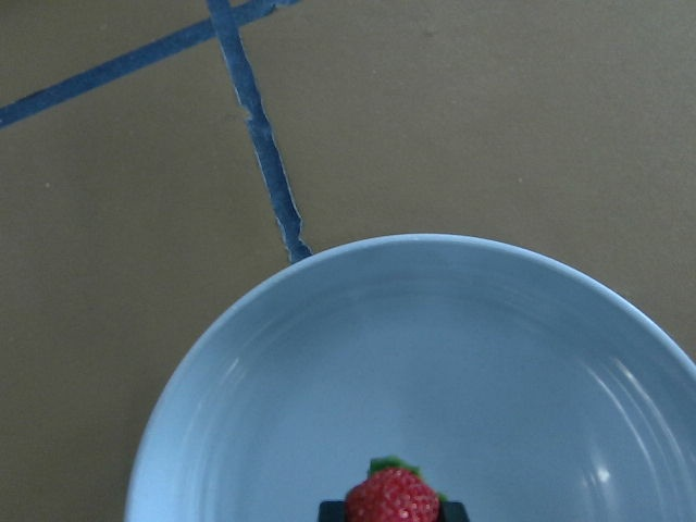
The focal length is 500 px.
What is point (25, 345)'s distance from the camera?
213 mm

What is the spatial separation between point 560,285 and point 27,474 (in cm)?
22.0

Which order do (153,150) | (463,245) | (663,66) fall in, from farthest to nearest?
(153,150)
(663,66)
(463,245)

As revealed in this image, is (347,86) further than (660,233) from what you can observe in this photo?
Yes

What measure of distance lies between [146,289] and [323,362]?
0.08 meters

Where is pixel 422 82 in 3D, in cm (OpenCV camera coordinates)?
(2.9, -7.1, 20.2)

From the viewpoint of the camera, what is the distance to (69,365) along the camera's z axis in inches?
8.24

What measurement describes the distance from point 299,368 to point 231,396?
2.7cm

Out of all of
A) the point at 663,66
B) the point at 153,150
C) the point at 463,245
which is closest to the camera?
the point at 463,245

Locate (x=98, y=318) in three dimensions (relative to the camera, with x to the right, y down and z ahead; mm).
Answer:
(-105, 25, 210)

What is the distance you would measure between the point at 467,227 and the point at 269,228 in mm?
78

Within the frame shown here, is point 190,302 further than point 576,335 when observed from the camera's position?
Yes

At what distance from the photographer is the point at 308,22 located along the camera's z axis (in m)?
0.21

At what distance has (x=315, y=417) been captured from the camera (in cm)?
18.7

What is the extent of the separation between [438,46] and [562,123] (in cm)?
5.8

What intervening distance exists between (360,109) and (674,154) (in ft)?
0.39

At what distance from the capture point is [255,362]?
0.18 metres

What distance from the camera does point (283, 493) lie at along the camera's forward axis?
18.6 centimetres

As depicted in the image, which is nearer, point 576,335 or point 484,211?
point 576,335

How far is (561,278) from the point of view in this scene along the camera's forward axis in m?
0.16

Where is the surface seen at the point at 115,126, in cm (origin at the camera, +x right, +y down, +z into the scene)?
(-10.2, -5.8, 22.0)

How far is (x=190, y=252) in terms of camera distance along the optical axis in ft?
0.68

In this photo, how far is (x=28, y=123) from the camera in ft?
0.74
